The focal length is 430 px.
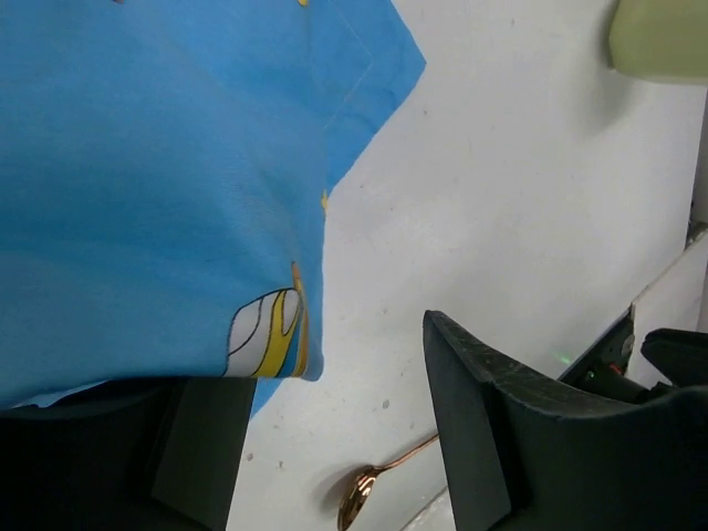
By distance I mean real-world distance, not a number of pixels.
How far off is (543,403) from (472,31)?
242mm

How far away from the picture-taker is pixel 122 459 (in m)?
0.06

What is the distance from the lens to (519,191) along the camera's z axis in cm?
32.4

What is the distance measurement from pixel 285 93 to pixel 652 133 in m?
0.39

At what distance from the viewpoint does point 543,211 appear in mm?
352

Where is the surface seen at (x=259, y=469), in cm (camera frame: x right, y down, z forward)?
(-6.3, 12.8, 27.8)

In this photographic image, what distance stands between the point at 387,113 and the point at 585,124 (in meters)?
0.20

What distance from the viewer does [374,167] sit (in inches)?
9.52

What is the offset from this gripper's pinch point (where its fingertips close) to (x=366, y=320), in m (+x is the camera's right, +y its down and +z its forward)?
(0.012, 0.015, 0.134)

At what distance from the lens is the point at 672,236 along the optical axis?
1.739 ft

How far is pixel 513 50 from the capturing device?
27.0cm

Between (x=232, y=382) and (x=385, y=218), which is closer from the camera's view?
(x=232, y=382)

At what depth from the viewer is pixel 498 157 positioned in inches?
11.73

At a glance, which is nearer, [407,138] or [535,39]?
[407,138]

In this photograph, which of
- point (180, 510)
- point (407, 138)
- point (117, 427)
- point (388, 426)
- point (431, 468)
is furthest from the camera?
point (431, 468)

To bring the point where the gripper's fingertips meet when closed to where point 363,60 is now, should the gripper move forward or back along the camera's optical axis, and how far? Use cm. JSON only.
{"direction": "forward", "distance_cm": 6.3}

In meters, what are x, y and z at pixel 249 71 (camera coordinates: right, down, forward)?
(-0.041, -0.077, 0.165)

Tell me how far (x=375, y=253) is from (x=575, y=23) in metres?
0.21

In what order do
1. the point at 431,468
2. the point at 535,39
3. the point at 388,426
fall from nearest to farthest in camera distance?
the point at 535,39 < the point at 388,426 < the point at 431,468

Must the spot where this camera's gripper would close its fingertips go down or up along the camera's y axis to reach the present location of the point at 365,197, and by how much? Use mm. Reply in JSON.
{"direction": "up", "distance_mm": 58}

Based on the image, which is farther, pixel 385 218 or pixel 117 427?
pixel 385 218

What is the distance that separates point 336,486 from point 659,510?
1.077ft

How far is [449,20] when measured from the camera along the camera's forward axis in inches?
9.26

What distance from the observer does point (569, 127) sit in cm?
33.2

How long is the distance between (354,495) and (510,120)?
0.960ft

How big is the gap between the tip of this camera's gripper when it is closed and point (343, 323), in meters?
0.12

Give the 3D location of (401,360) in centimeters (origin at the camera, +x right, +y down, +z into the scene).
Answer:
(3.2, 6.5, 31.8)
